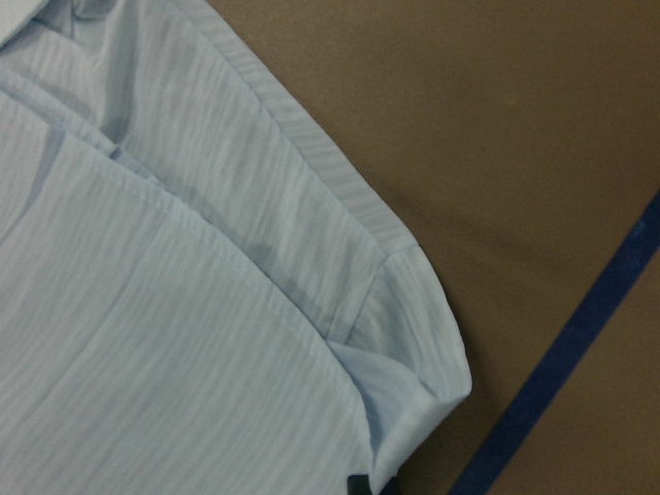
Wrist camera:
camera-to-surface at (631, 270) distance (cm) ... 15.2
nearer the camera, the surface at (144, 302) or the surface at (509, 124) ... surface at (509, 124)
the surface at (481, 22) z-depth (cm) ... 16.3
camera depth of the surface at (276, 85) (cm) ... 17.4
